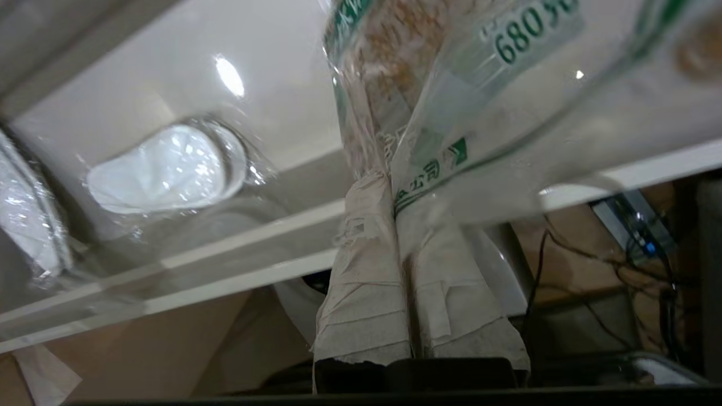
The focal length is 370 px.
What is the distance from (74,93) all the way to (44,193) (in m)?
0.184

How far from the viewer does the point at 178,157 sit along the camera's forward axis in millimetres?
500

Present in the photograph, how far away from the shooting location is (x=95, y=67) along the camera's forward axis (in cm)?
50.0

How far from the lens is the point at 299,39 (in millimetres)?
425

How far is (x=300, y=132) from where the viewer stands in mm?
492

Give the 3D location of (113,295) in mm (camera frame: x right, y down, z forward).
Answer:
(-334, 124, 500)

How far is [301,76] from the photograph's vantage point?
45.0 centimetres

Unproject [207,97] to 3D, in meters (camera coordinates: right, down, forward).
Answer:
(-0.203, -0.140, 0.492)

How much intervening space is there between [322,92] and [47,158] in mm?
503

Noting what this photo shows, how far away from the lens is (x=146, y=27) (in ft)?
1.489

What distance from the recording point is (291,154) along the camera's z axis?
1.686 feet

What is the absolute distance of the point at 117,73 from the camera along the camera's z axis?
1.638 ft

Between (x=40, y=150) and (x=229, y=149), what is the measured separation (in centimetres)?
37.3

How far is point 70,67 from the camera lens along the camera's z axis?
51.0 cm

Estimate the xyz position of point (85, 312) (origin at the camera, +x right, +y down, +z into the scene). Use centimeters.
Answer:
(-37.0, 14.7, 49.8)

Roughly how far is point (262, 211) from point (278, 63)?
0.190 meters

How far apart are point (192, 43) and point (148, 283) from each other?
30.6 cm

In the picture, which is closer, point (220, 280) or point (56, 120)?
point (220, 280)

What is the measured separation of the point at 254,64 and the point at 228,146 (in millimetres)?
110

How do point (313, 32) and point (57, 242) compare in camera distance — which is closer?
point (313, 32)
